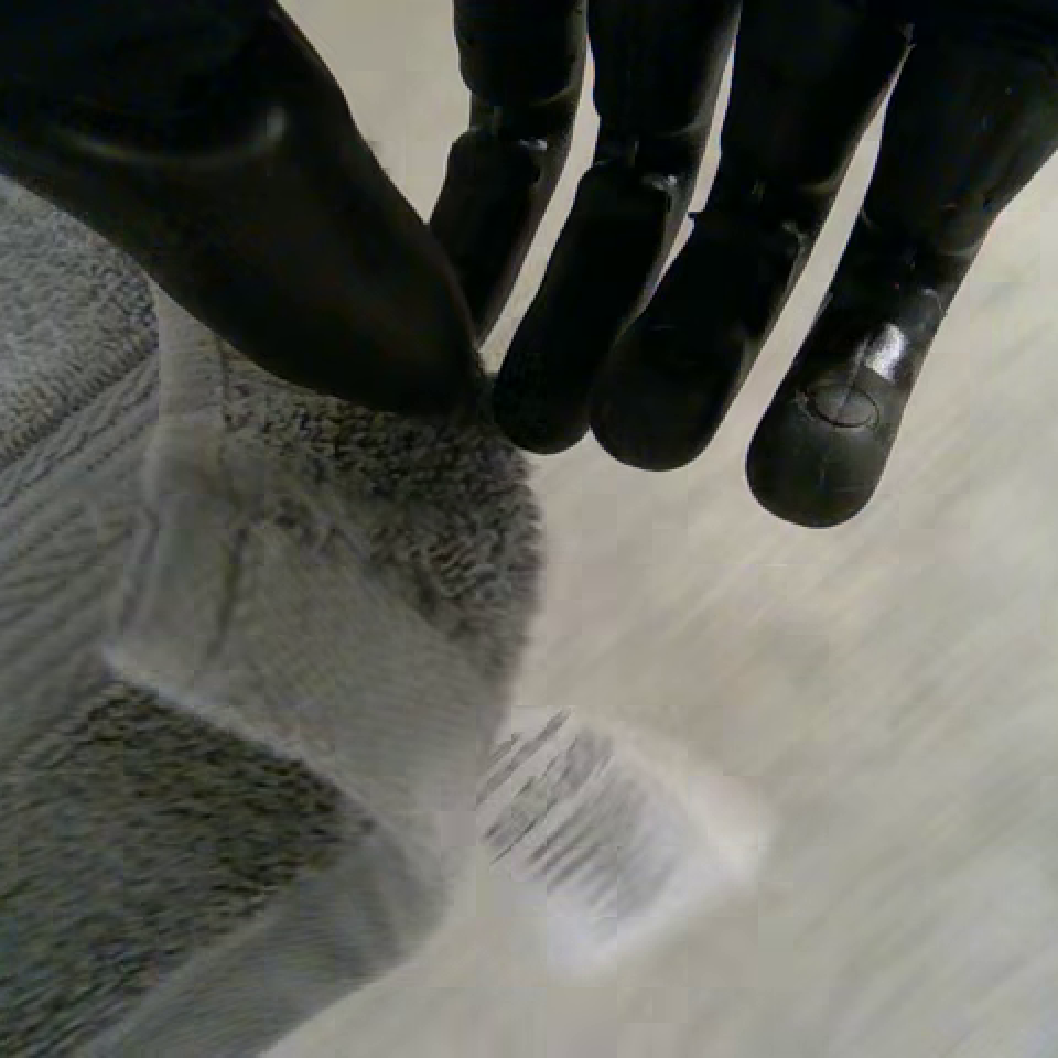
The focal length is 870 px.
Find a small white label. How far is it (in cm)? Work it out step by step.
Pixel: (613, 838)
Edges: (541, 715), (680, 924)
Span in pixels = sqrt((680 - 541)^2 + (924 - 715)^2) = 251 px
Real span: about 13.8 cm
Depth = focal length * real span / span in pixels = 870 * 13.8 / 251 = 47.8 cm
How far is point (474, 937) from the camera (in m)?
0.478
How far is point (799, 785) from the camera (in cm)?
50.2
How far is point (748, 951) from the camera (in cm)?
47.5
